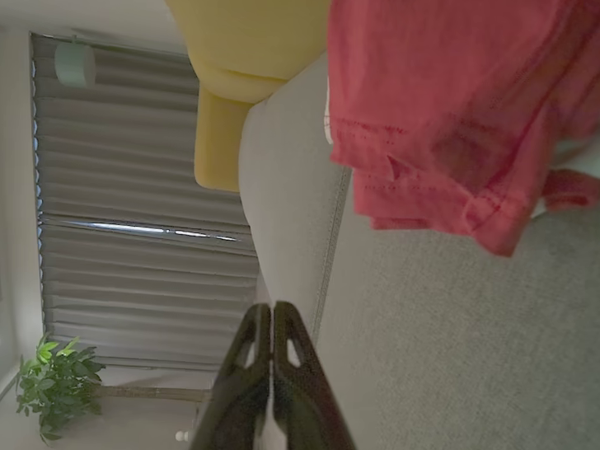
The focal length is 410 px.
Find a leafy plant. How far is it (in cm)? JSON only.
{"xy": [59, 381], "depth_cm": 319.2}
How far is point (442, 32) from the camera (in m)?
0.135
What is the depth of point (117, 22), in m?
2.348
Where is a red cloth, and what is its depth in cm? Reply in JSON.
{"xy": [481, 51], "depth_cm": 12.4}
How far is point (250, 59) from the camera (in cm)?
113.0
